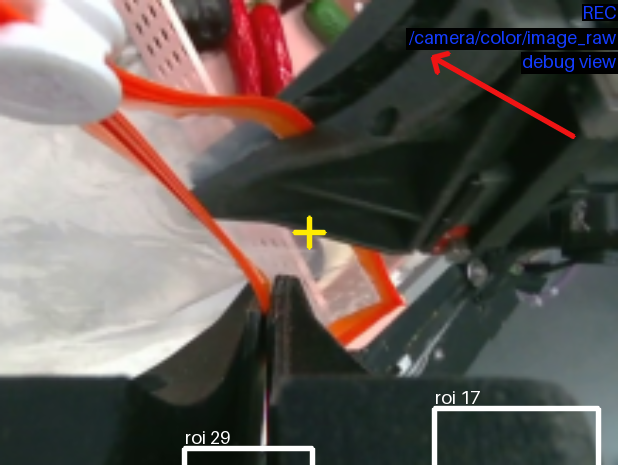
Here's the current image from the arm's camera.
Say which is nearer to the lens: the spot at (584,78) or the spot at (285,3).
the spot at (584,78)

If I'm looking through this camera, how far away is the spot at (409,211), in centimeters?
16.3 centimetres

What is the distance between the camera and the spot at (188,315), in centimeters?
36.5 centimetres

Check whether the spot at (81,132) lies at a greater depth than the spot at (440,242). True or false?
true

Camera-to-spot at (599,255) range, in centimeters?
47.0 centimetres

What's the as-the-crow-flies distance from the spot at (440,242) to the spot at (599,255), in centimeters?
37.5 centimetres

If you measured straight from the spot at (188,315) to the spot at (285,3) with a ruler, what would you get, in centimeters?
25.6 centimetres

